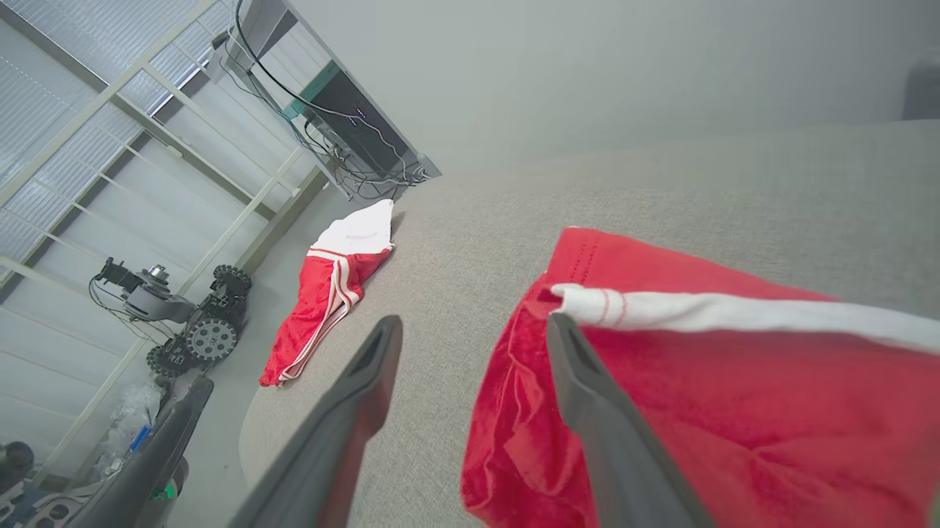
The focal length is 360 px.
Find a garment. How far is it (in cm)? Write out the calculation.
Position in the image: (347, 254)
Endpoints: (264, 386), (381, 201)
Size in pixels = sqrt((381 - 264)**2 + (386 - 201)**2) = 219 px
True size ~ 28.0 cm
Depth = focal length * true size / size in pixels = 360 * 28.0 / 219 = 46.0 cm
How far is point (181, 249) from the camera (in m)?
2.056
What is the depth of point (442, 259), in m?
0.387
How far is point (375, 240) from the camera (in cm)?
47.9
